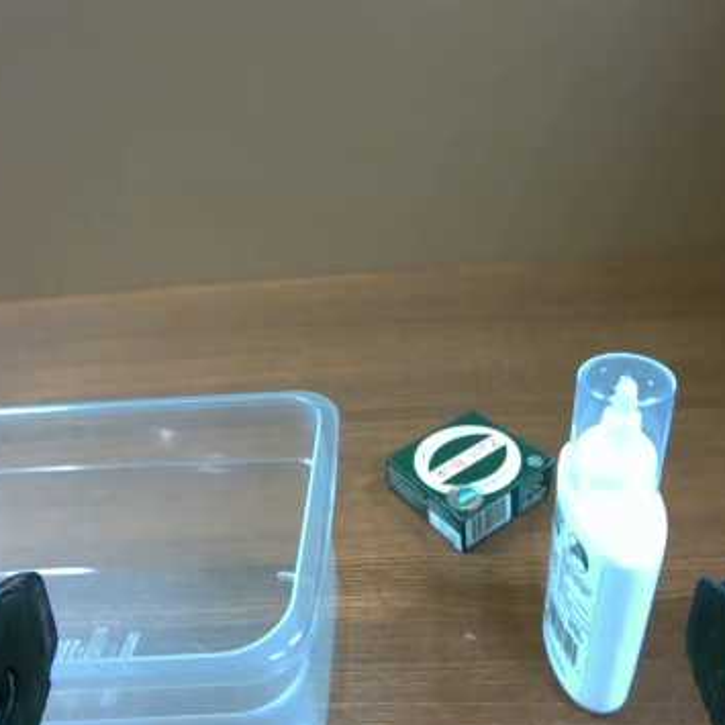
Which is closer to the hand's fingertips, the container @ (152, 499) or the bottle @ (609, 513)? Of the container @ (152, 499) and the bottle @ (609, 513), the one with less distance to the fingertips is the bottle.
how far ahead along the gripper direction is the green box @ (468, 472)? Projected onto the approach axis, the distance from the fingertips to the green box @ (468, 472) comes to 21.6 centimeters.
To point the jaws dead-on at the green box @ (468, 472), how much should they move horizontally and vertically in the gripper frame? The sideways and vertical offset from the gripper's axis to the green box @ (468, 472) is 4.0 centimeters to the right and 12.0 centimeters down.
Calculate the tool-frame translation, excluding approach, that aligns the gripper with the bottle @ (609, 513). The alignment correction needed for the bottle @ (609, 513) in the tool frame is 7.1 centimeters to the right and 6.1 centimeters down.
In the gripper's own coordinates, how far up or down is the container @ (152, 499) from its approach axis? The up/down offset of the container @ (152, 499) from the tool axis, in the gripper's own frame, is 15.7 centimeters down.
